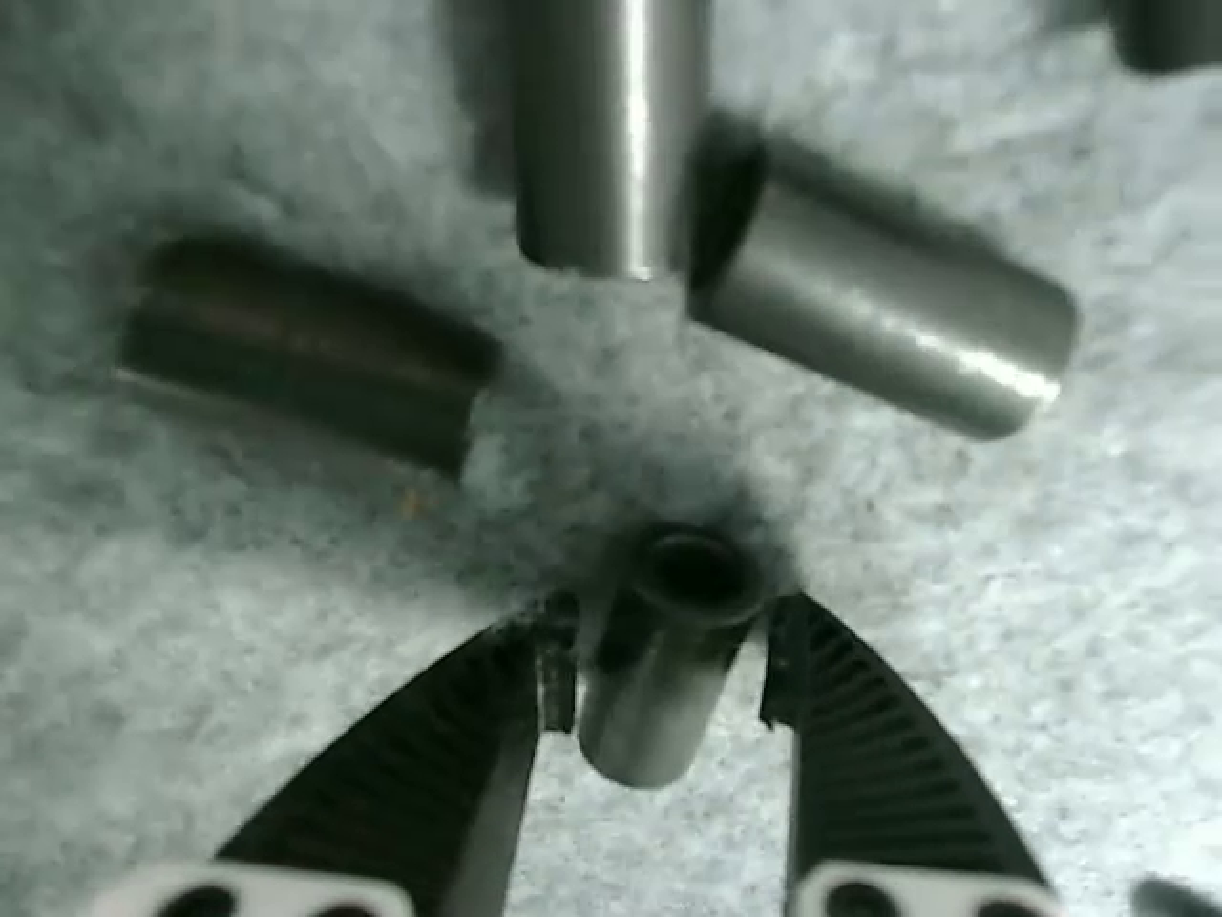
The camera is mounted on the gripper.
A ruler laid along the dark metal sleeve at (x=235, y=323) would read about 3 cm.
